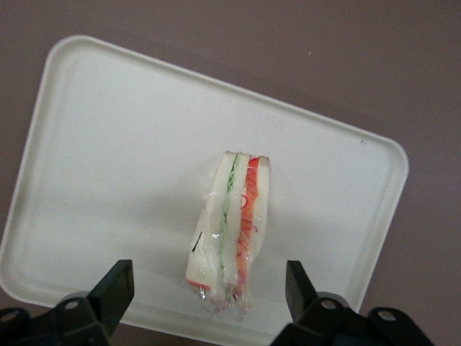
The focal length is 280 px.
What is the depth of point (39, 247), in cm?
28.1
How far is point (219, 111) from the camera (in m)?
0.283
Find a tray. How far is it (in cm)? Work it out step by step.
Location: (108, 144)
Endpoints: (22, 158), (371, 274)
Apparent span = sqrt((371 - 22)^2 + (274 - 158)^2) = 368 px
Physical span: about 38.5 cm
Distance from the camera = focal length * physical span / apparent span = 280 * 38.5 / 368 = 29.3 cm
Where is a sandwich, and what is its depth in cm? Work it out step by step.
Location: (234, 224)
Endpoints: (211, 309), (248, 154)
Apparent span = sqrt((248 - 211)^2 + (309 - 154)^2) = 159 px
Physical span: about 14.8 cm
Distance from the camera = focal length * physical span / apparent span = 280 * 14.8 / 159 = 26.1 cm
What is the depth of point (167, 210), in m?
0.288
